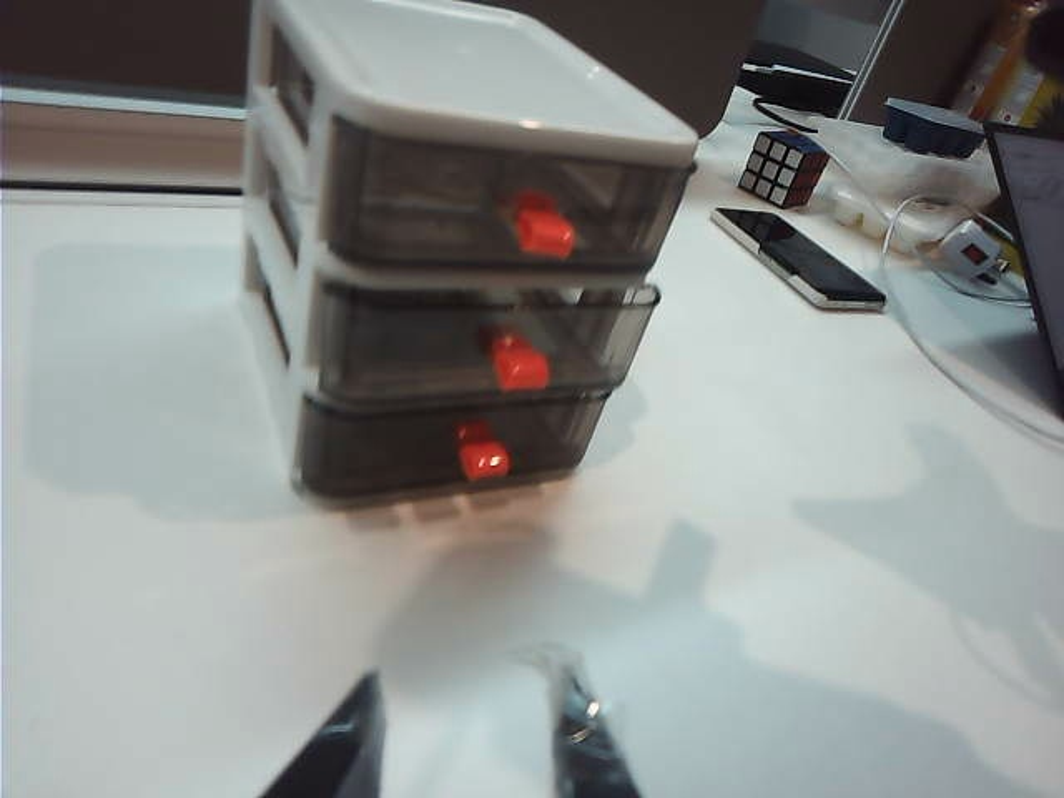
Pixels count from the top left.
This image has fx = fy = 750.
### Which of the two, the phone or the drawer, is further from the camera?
The phone.

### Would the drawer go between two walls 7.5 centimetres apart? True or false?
True.

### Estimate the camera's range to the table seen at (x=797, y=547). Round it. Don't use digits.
Thirty-six centimetres.

